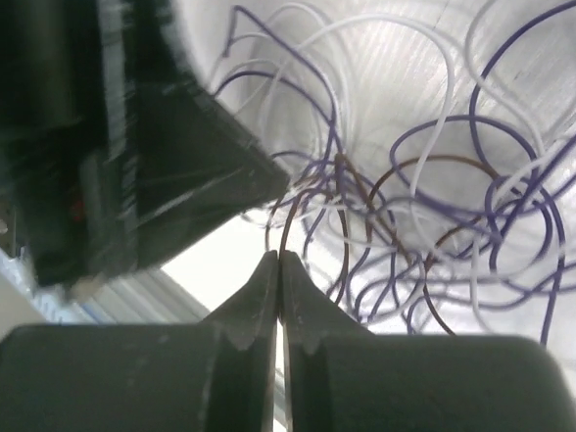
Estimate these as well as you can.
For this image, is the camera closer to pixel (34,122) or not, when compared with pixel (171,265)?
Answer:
Yes.
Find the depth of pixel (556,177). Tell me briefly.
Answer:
Around 0.134 meters.
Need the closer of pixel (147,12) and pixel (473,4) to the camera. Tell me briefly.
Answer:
Pixel (147,12) sits closer.
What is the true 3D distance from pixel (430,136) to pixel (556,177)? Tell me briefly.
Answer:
Straight line: 0.045 meters.
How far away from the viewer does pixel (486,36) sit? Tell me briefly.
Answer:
Somewhere near 0.133 meters.
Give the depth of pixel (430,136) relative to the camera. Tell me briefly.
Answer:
It's roughly 0.150 meters from the lens.
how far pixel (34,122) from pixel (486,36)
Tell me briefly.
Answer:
Around 0.139 meters, point to point.
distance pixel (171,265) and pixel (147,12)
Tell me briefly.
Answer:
Somewhere around 0.198 meters.
